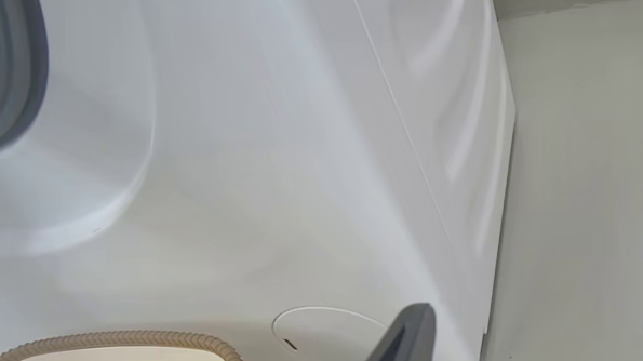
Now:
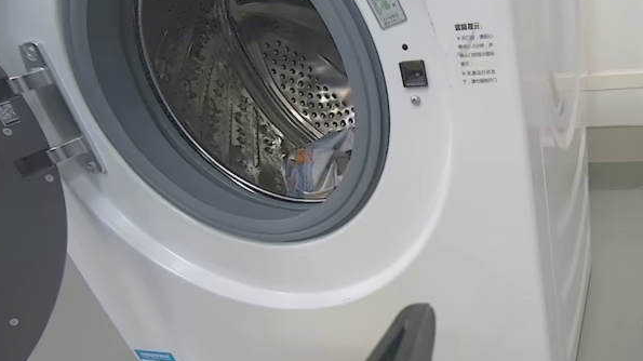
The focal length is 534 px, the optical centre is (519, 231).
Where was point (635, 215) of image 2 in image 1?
[570, 44]
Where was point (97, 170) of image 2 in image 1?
out of view
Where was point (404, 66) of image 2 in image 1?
out of view
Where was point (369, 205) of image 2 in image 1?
[54, 75]
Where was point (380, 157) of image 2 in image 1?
out of view
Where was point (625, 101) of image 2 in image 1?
out of view
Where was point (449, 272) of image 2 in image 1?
[224, 172]
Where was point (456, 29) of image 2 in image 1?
out of view
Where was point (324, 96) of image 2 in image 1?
out of view
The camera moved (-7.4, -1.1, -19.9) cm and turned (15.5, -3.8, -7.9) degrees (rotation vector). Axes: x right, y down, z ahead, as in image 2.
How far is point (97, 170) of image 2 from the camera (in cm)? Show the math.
Same point in image 1: out of view, so can't triangulate
Depth by eye ≈ 53.7 cm
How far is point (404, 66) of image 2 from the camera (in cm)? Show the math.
Same point in image 1: out of view, so can't triangulate
Depth by eye ≈ 41.9 cm
